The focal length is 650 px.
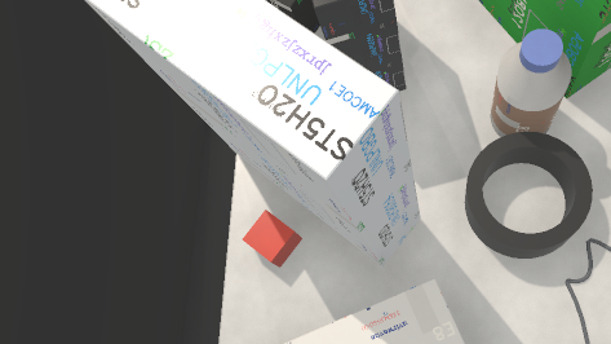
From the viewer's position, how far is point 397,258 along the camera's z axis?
0.59 metres

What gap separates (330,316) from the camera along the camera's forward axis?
59.2cm

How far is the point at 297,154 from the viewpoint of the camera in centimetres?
32.2

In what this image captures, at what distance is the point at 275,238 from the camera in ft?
1.93

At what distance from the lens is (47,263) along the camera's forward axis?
36.65 inches

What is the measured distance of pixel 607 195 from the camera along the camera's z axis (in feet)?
1.87

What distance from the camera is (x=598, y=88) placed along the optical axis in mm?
599

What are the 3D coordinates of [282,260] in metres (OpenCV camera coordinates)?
(-0.021, 0.083, 0.606)

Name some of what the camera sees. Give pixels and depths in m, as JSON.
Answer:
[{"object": "block", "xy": [271, 238], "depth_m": 0.588}]

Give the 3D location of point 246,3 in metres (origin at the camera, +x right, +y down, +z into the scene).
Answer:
(-0.031, -0.090, 0.353)

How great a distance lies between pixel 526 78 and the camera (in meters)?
0.49
